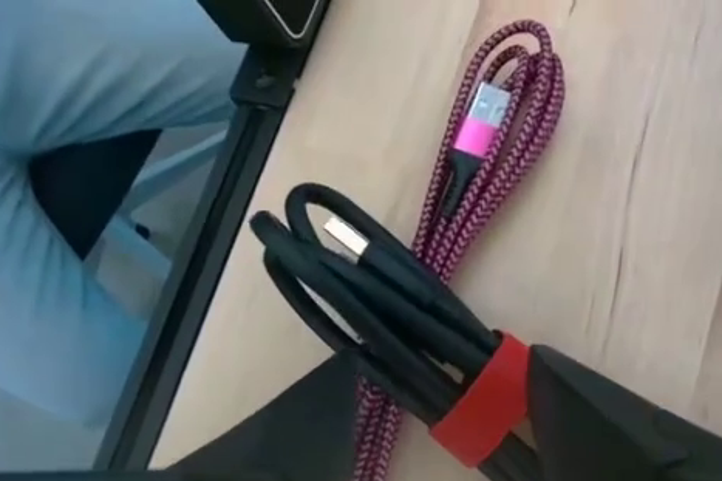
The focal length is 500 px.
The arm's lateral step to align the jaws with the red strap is 0.9cm right.
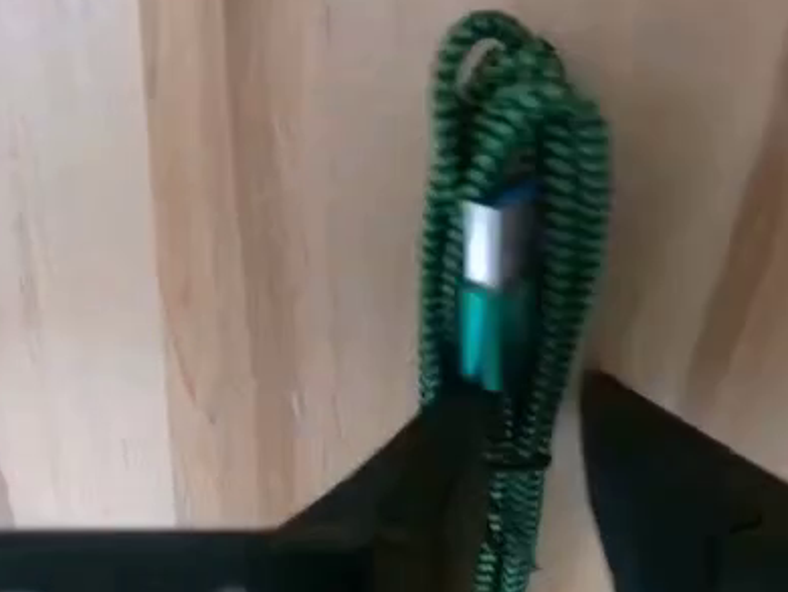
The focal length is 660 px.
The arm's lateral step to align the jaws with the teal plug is 0.7cm left.
